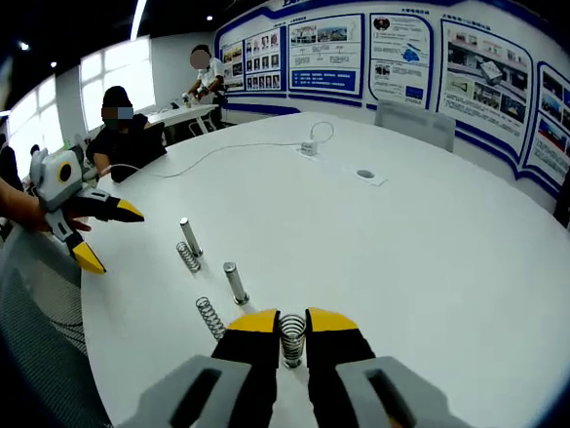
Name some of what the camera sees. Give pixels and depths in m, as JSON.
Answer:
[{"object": "spring", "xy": [291, 340], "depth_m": 0.104}]

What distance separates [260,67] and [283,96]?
73.1cm

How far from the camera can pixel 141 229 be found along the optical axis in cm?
30.2

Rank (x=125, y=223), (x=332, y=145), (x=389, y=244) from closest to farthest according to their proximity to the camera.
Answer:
1. (x=389, y=244)
2. (x=125, y=223)
3. (x=332, y=145)

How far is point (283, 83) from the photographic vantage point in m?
2.590

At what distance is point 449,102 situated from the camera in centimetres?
119.3

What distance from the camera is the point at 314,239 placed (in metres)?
0.278

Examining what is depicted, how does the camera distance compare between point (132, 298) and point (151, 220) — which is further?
point (151, 220)

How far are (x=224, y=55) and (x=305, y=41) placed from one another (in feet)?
7.580

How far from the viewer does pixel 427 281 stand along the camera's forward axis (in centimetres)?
20.4

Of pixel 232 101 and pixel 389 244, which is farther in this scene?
pixel 232 101

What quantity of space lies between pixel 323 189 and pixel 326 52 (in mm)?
2403

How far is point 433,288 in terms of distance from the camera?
194 millimetres

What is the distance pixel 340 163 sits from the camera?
0.488m

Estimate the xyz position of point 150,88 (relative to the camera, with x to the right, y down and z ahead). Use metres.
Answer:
(-2.829, -2.587, 2.978)

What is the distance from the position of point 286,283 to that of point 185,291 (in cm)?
12.1

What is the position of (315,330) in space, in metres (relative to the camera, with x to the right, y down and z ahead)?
(0.013, 0.051, 0.079)

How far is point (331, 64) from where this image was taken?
1900 millimetres
